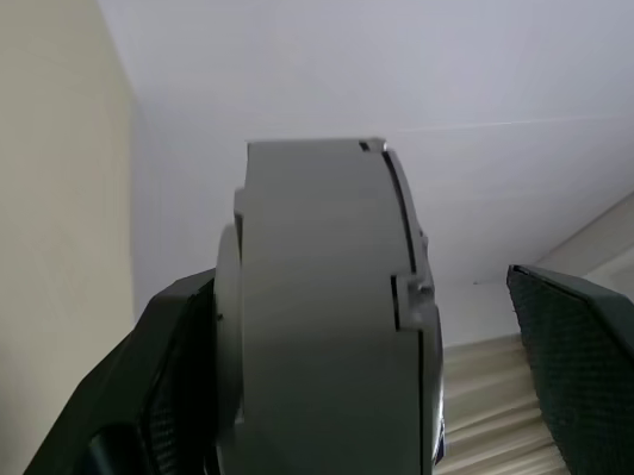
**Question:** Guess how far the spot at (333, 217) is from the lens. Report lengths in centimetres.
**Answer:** about 8.3 cm

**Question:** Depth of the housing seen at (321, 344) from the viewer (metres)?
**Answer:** about 0.072 m

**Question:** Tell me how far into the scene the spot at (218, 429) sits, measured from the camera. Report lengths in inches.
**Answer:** about 3.0 in

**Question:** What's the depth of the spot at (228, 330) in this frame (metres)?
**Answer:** about 0.078 m

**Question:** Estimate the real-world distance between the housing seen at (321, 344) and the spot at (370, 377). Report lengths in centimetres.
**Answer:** about 0.9 cm

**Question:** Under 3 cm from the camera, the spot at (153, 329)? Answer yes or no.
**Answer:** no

